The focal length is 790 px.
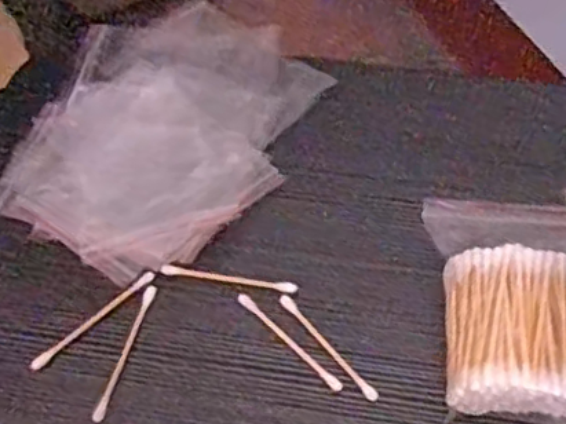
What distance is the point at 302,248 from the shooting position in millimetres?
410

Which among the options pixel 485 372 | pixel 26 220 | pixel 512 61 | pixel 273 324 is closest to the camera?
pixel 485 372

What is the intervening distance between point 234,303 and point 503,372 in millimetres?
138

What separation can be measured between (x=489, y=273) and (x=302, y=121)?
0.151m

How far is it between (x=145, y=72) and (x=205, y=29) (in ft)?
0.158

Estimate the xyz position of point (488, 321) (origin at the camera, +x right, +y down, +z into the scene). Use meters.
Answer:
(0.089, 0.048, 0.336)

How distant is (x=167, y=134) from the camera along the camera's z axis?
1.460 feet

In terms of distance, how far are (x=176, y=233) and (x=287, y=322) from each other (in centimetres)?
7.6

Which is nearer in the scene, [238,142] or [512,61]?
[238,142]

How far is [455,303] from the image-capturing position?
350 millimetres

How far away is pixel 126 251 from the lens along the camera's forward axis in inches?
16.08

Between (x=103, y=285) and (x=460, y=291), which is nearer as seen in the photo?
(x=460, y=291)

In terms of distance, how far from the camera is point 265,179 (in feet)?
1.407

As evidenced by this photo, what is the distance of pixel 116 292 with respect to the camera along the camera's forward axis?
402 mm

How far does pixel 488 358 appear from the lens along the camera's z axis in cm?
32.4

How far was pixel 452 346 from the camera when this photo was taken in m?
0.338

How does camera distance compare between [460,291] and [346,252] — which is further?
[346,252]

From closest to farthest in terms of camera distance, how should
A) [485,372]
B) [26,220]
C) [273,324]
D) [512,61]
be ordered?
[485,372], [273,324], [26,220], [512,61]

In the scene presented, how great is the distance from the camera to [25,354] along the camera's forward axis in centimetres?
38.9

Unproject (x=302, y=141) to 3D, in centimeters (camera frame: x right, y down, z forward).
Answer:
(1.1, -3.9, 44.3)

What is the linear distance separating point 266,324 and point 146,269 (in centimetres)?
6.8

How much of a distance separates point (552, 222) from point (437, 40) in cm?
77.3

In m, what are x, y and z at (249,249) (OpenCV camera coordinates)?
(-0.017, 0.019, 0.409)
